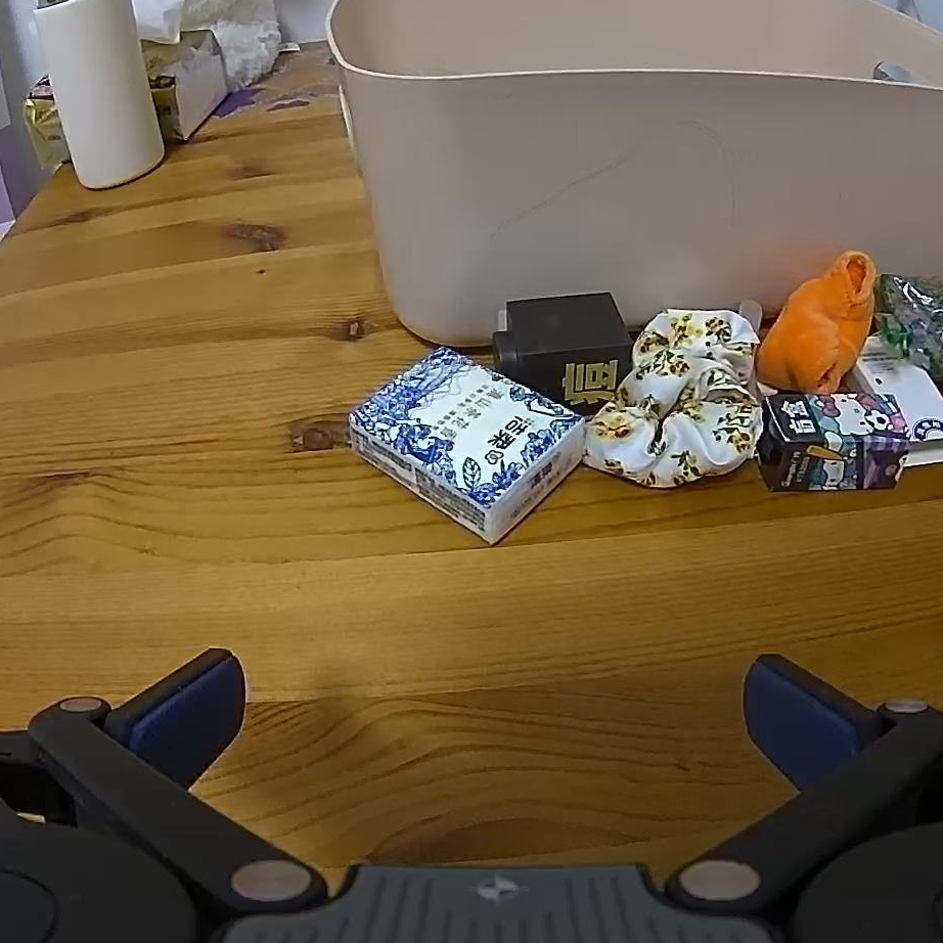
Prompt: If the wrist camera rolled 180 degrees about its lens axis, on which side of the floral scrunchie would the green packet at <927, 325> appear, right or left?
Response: left

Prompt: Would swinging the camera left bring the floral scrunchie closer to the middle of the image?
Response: no

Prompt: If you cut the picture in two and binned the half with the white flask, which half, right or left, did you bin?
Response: left

